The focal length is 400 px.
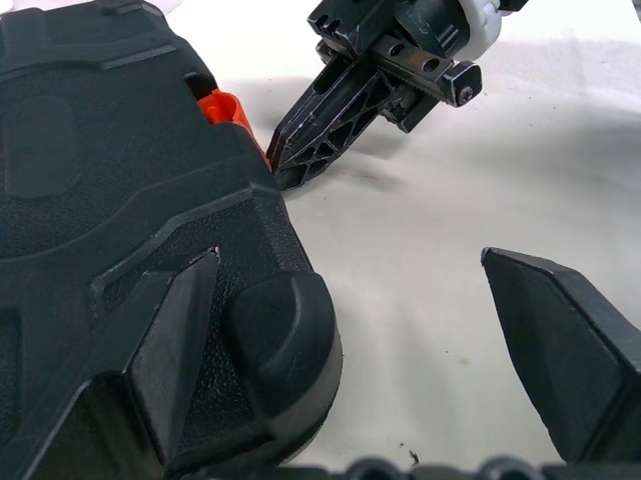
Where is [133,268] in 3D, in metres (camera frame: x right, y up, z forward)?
(-0.049, -0.008, 0.103)

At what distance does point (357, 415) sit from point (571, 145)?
191 millimetres

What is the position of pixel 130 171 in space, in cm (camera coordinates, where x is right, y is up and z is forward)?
(-6.0, 2.2, 12.5)

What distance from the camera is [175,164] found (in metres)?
0.13

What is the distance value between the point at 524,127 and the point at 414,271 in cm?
12.8

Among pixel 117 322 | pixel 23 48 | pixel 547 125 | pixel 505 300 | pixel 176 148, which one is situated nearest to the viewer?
pixel 117 322

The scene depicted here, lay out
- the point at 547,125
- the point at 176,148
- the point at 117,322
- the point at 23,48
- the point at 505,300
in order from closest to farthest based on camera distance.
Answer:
the point at 117,322
the point at 505,300
the point at 176,148
the point at 23,48
the point at 547,125

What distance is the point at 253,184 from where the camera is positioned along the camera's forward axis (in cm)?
12.1

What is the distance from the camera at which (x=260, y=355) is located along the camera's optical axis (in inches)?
3.49

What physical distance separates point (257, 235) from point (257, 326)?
28 mm

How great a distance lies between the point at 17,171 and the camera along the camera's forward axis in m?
0.13

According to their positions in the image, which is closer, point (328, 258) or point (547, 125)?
point (328, 258)

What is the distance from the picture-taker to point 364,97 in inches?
6.77

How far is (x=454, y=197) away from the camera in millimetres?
196

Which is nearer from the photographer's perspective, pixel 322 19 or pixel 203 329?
pixel 203 329

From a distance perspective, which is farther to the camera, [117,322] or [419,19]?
[419,19]

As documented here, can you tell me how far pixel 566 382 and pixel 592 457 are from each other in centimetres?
1.2

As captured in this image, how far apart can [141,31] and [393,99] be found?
0.391 ft

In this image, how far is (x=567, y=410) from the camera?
0.233ft

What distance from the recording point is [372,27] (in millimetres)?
156

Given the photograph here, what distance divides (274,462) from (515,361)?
6.7 cm

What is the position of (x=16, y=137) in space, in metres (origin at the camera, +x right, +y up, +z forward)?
(-0.106, 0.036, 0.136)

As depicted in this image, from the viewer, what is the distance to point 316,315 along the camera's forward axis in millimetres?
96
